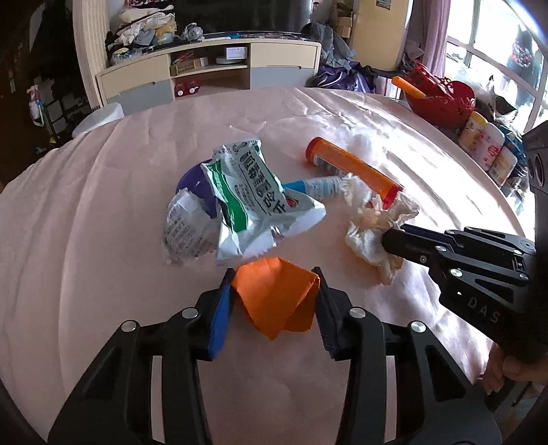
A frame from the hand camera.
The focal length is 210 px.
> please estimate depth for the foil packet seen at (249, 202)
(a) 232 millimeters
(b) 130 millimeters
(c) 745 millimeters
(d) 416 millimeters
b
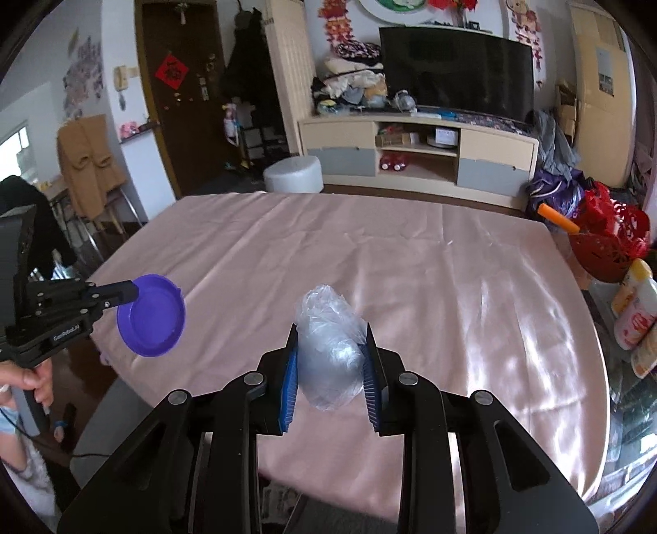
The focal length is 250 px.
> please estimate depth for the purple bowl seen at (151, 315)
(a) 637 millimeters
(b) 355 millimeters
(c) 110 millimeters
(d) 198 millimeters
d
